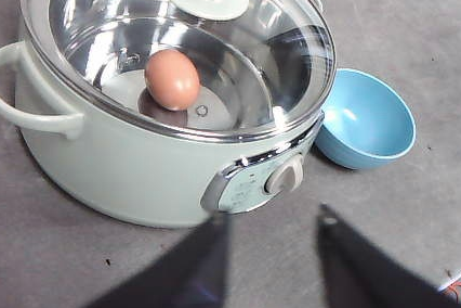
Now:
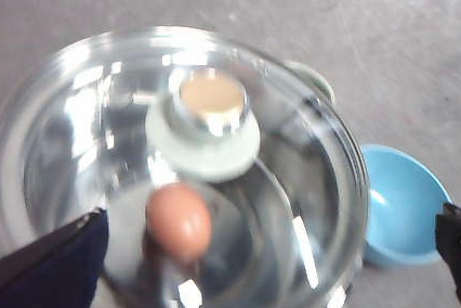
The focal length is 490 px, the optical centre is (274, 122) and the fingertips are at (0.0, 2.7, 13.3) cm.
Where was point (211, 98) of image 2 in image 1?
out of view
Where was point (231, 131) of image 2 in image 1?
out of view
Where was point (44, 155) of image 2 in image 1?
[72, 8]
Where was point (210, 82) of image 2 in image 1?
out of view
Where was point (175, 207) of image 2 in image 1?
[171, 65]
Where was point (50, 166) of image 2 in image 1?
[75, 19]
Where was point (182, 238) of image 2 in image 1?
[173, 89]
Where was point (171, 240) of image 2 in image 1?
[164, 90]
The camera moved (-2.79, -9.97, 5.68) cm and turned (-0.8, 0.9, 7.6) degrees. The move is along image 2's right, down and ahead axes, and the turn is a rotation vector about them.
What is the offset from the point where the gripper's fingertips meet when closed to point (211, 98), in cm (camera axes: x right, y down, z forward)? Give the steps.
Match in image 1: out of view, so can't triangulate
Depth ≈ 28.3 cm
Right of the camera = (x - centre x) * depth / focal length = (211 - 274) * 28.3 / 490 = -3.6 cm
Down from the camera = (y - centre y) * depth / focal length = (98 - 122) * 28.3 / 490 = -1.4 cm
From the fingertips = (right, down, depth) - fingertips = (-3.6, -1.4, 28.3) - (0.0, 2.7, 13.3) = (-3.6, -4.1, 15.0) cm
Between the fingers? no
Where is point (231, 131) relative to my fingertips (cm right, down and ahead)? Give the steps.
Match in image 1: out of view, so can't triangulate
Depth ≈ 27.9 cm
Right of the camera = (x - centre x) * depth / focal length = (231 - 274) * 27.9 / 490 = -2.4 cm
Down from the camera = (y - centre y) * depth / focal length = (131 - 122) * 27.9 / 490 = 0.5 cm
From the fingertips = (right, down, depth) - fingertips = (-2.4, 0.5, 27.9) - (0.0, 2.7, 13.3) = (-2.4, -2.2, 14.6) cm
Between the fingers? no
